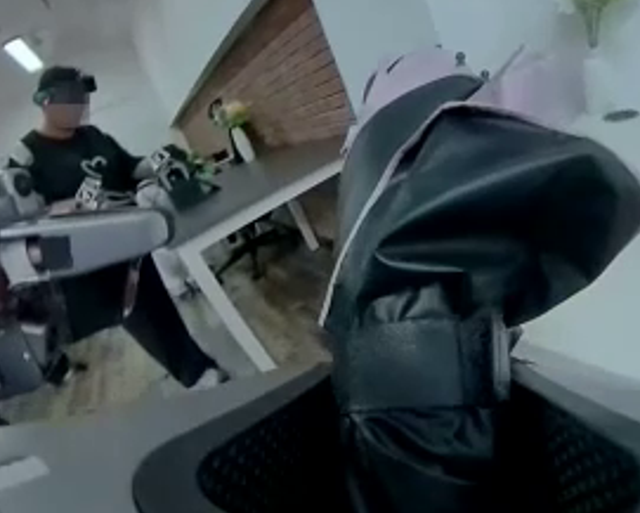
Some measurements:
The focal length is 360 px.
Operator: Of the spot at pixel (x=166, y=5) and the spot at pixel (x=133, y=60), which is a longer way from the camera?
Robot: The spot at pixel (x=133, y=60)
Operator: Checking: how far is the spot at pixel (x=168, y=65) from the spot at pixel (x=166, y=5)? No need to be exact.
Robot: 3 ft
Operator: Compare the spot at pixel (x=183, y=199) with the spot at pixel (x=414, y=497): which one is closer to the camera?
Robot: The spot at pixel (x=414, y=497)
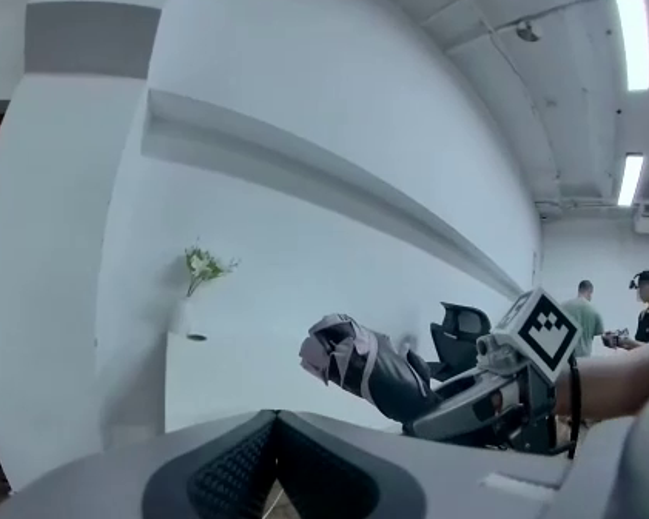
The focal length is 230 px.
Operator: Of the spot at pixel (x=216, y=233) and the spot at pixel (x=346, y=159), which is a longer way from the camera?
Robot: The spot at pixel (x=346, y=159)
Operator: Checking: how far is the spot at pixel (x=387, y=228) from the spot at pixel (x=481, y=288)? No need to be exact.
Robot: 5 ft
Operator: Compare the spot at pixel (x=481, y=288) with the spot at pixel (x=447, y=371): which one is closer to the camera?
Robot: The spot at pixel (x=447, y=371)
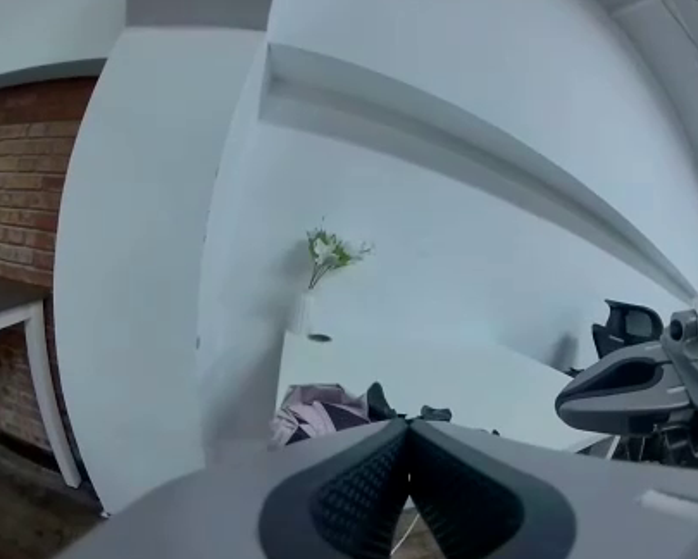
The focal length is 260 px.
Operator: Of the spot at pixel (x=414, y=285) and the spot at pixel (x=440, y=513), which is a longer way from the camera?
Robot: The spot at pixel (x=414, y=285)
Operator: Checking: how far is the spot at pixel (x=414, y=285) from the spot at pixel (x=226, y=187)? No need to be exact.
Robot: 2 ft
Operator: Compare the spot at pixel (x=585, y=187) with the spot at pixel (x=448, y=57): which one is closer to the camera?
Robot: The spot at pixel (x=448, y=57)
